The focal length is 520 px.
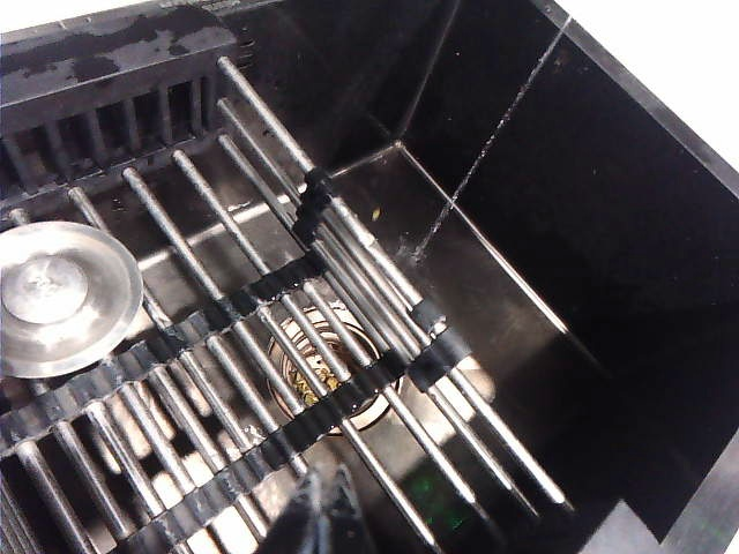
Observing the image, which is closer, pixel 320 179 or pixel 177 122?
pixel 320 179

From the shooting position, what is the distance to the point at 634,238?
1.393 feet

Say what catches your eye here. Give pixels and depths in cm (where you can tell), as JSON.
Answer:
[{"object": "sink floor", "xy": [462, 278], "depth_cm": 51.7}, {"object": "drain", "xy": [329, 374]}, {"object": "silver round plug", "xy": [52, 294], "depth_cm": 25.7}]

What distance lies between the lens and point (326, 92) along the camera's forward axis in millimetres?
427

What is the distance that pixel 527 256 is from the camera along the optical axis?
51.6cm

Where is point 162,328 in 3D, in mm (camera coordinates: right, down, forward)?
(-116, 27, 282)

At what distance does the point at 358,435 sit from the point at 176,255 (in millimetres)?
246

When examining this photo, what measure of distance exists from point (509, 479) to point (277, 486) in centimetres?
18.2

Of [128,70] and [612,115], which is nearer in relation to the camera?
[128,70]

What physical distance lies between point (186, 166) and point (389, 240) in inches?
9.04

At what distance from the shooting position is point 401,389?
17.38 inches

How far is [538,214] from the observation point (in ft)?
1.588

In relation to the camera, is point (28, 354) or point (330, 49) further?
point (330, 49)

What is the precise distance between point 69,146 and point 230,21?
117 millimetres

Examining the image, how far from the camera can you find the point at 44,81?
25.0cm

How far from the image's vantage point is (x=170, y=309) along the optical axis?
0.425 meters

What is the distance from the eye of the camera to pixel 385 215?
20.87 inches

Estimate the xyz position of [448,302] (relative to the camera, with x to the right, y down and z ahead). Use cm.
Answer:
(6.6, 2.4, 50.1)
